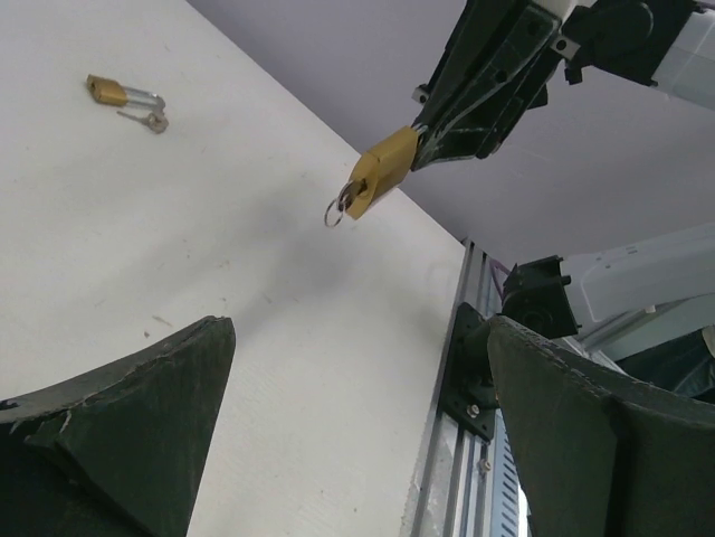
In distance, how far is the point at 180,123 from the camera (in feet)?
1.55

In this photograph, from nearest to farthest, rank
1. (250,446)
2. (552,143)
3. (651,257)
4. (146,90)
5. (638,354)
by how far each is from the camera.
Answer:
(250,446) → (651,257) → (146,90) → (552,143) → (638,354)

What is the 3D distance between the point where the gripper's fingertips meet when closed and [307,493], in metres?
0.20

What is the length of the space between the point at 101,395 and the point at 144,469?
0.072ft

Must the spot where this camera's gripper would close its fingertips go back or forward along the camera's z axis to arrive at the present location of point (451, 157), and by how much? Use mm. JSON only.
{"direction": "forward", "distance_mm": 161}

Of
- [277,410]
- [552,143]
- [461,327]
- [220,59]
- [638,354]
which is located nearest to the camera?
[277,410]

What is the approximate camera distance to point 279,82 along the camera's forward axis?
73.3 cm

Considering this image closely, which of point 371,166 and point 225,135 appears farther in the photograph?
point 225,135

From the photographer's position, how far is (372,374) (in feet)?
1.34

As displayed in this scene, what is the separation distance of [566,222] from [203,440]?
0.72 metres

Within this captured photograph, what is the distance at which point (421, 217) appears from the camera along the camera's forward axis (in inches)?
27.71

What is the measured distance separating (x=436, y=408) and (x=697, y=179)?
1.767 ft

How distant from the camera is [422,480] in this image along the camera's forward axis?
0.37m

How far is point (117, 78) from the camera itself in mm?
454

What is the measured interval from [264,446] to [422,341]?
240 millimetres

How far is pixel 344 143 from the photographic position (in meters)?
0.70

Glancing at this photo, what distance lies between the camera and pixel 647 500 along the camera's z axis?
2.59 inches

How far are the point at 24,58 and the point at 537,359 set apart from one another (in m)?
0.49

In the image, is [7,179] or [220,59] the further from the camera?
[220,59]

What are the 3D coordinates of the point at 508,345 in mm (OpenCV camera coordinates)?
(44, 21, 126)

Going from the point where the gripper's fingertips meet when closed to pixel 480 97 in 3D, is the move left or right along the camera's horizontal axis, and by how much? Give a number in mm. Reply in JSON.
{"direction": "right", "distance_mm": 78}

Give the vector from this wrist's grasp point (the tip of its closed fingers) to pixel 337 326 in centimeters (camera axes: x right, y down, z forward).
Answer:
(-1.9, 3.3, 27.2)

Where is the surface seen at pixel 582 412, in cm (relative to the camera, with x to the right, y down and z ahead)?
(4.3, 2.7, 8.4)

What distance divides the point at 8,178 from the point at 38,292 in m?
0.10

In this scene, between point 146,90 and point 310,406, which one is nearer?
point 310,406

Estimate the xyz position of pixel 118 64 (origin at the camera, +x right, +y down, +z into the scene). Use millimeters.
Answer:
(-260, -227, 472)

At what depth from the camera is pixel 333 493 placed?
308 millimetres
